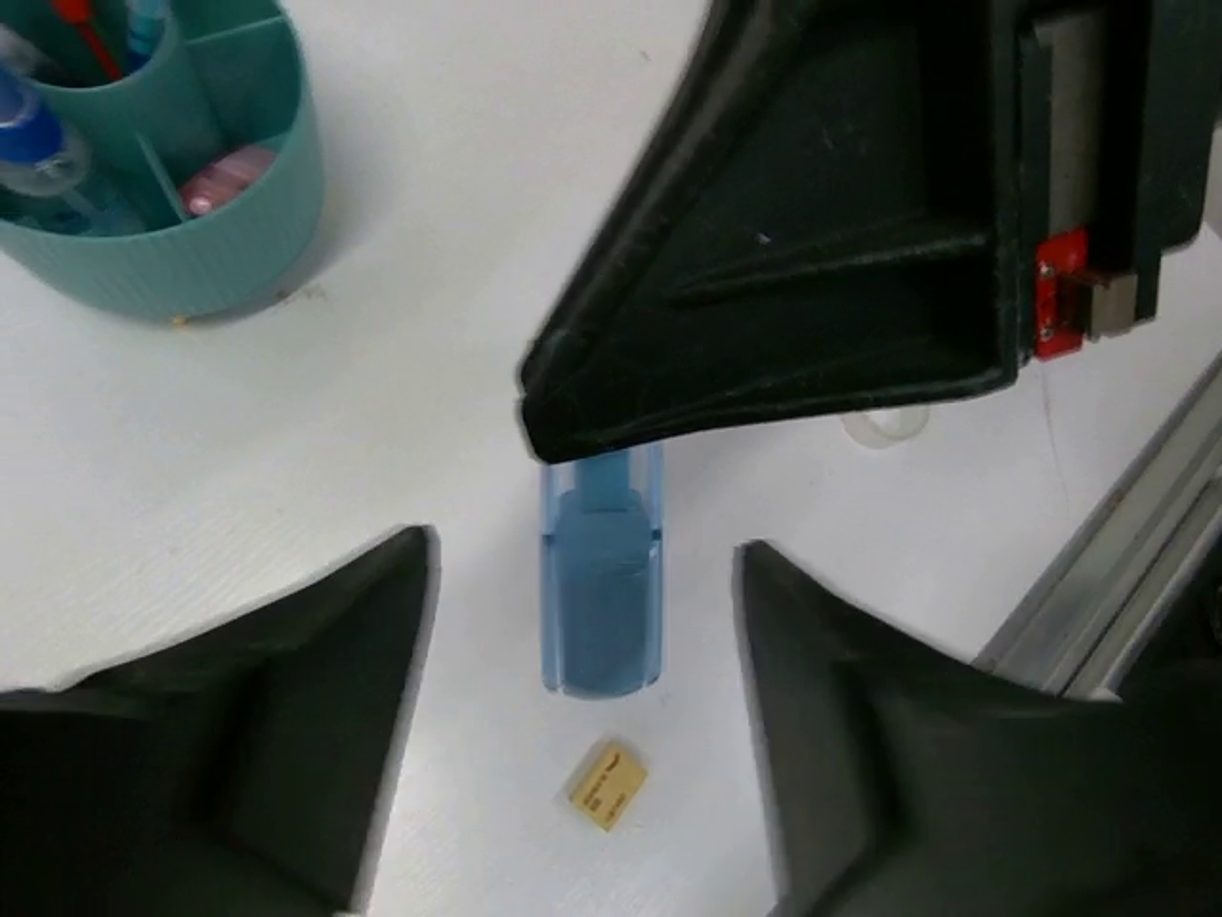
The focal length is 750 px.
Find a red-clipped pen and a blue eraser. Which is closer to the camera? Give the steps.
Red-clipped pen: at (107, 62), depth ≈ 29.4 cm
Blue eraser: at (600, 501), depth ≈ 14.4 cm
Compare the depths: 14.4 < 29.4
Answer: blue eraser
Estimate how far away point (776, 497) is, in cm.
41.3
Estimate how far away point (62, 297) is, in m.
0.350
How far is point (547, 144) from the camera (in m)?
0.432
